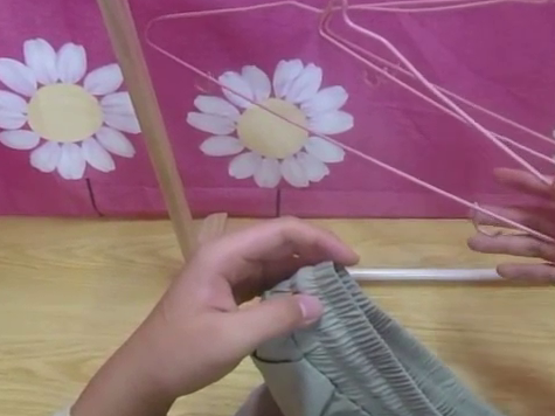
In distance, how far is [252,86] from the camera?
2.019 ft

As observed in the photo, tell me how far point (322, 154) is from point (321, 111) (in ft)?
0.202

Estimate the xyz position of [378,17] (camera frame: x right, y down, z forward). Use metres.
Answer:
(0.099, -0.207, 0.557)

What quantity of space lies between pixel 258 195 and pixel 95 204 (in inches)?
8.07

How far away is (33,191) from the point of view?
0.724m

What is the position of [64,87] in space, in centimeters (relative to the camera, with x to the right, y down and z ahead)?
(-22.8, -14.3, 61.2)

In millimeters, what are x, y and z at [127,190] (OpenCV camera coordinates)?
(-186, -25, 727)

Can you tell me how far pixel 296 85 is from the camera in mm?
620

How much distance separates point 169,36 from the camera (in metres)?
0.566

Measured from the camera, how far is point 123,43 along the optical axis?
425mm

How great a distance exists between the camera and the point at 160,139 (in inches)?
19.96

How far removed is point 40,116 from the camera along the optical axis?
2.038ft

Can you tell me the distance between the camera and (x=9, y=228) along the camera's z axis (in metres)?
0.754

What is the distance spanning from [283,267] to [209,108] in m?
0.309

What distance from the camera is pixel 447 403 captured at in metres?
0.457
